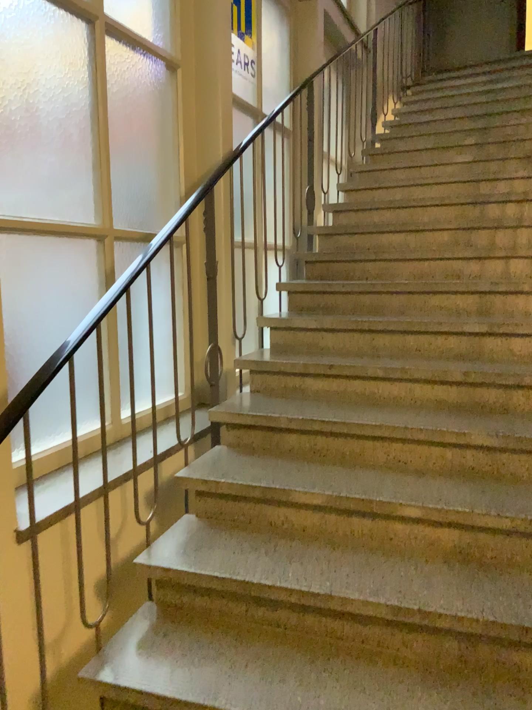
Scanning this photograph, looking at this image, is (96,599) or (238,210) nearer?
(96,599)

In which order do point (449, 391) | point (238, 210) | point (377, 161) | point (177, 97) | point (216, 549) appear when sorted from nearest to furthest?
point (216, 549) → point (449, 391) → point (177, 97) → point (238, 210) → point (377, 161)

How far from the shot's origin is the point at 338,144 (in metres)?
4.49

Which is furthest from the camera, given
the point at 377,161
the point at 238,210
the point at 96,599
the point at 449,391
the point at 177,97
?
the point at 377,161

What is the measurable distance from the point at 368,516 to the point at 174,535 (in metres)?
0.65

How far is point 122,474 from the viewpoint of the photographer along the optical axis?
2.15 m

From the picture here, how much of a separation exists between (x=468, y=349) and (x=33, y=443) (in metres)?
1.81

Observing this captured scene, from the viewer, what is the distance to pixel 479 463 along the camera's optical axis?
2.09m

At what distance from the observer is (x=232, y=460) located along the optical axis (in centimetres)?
232

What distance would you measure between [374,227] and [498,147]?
1381mm

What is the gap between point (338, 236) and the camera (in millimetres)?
3754

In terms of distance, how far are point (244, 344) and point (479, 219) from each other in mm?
1689

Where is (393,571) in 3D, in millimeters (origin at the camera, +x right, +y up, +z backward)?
(383, -666, -1749)

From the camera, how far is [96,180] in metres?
2.38

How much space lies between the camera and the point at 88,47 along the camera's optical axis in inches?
91.9

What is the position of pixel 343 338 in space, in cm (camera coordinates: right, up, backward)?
(38, 4, -280)

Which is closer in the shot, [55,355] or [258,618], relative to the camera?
[55,355]

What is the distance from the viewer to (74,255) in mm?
2264

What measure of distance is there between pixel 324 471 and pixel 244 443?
1.24ft

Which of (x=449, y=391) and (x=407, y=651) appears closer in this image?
(x=407, y=651)

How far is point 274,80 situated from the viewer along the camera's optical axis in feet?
14.4

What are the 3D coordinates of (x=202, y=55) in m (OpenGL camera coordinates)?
(-0.32, 1.49, -3.00)

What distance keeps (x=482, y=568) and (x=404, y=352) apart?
3.61ft
